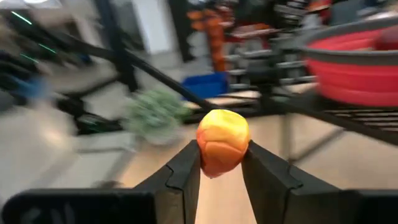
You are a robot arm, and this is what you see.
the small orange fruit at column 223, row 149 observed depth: 0.090 metres
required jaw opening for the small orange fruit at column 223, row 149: 0.025 metres
